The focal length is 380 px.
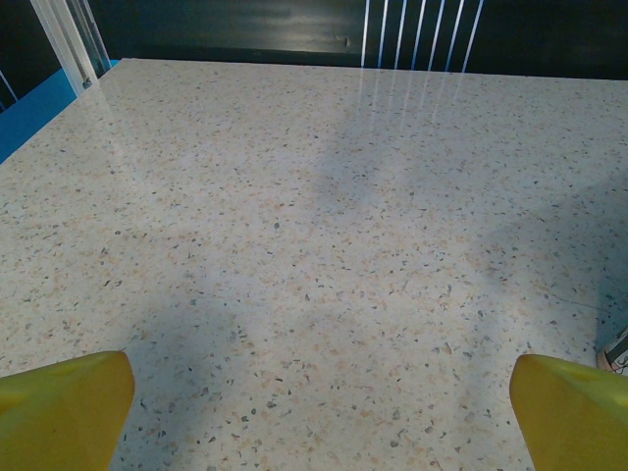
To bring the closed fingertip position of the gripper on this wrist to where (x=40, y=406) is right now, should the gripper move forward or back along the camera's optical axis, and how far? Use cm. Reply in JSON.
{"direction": "back", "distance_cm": 2.7}

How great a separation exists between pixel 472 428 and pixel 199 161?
9.72 inches

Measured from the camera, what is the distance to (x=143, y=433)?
0.158 metres

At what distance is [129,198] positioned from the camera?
26.3 cm

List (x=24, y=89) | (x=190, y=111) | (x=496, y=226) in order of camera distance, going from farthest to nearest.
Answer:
(x=24, y=89) > (x=190, y=111) > (x=496, y=226)

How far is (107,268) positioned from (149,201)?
0.059m

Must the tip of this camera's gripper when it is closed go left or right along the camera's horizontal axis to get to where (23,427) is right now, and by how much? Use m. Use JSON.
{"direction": "left", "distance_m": 0.049}

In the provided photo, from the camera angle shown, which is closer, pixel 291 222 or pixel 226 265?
pixel 226 265

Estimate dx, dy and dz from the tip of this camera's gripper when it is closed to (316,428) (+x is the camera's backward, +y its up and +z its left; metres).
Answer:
(-0.066, -0.047, 0.000)

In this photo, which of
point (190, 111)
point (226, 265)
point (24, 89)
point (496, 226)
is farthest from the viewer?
point (24, 89)

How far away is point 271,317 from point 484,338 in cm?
10.7

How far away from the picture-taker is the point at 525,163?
0.288 meters

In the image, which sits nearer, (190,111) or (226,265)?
(226,265)

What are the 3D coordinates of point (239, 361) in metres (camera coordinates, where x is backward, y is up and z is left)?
(-0.179, -0.060, 0.035)

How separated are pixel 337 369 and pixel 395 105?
0.854 ft

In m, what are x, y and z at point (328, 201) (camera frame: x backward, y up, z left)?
(-0.259, 0.023, -0.010)

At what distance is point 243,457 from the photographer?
0.151m

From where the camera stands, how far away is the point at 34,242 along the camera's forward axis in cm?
23.4

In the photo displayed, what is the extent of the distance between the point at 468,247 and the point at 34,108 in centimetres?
44.4

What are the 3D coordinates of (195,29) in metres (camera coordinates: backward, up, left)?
(-0.428, 0.232, 0.134)

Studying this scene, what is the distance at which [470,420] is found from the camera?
160 millimetres

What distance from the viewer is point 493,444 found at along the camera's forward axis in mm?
154

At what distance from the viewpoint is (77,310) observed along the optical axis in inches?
7.87

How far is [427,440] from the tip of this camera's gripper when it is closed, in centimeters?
9.1

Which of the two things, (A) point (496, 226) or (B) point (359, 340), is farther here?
(A) point (496, 226)

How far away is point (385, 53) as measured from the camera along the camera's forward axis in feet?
1.368

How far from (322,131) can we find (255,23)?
0.187m
